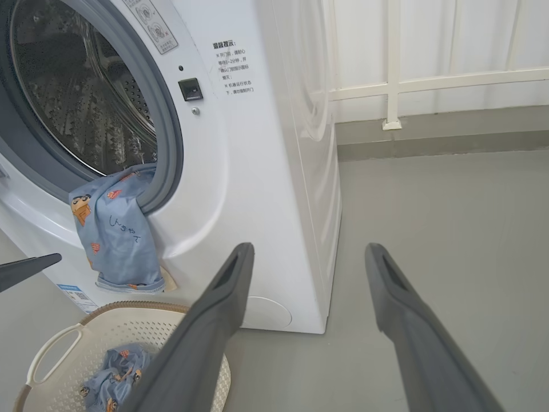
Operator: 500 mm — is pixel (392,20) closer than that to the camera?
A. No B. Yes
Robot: A. No
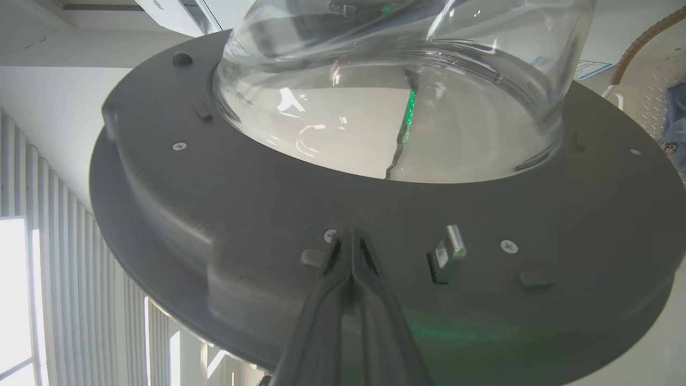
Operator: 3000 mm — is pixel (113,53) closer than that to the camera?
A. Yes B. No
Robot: A. Yes
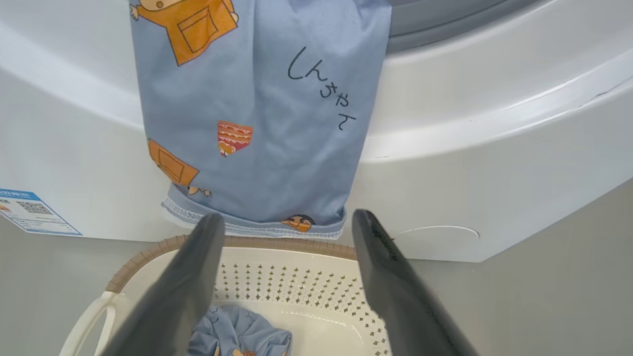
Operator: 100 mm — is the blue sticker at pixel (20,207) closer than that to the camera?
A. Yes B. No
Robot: B. No
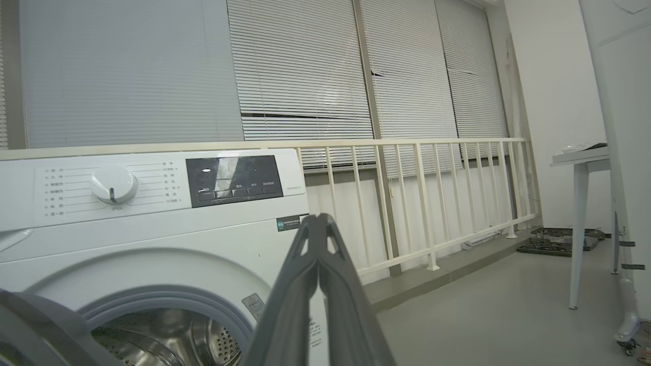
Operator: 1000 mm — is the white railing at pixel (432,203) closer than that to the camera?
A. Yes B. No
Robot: B. No
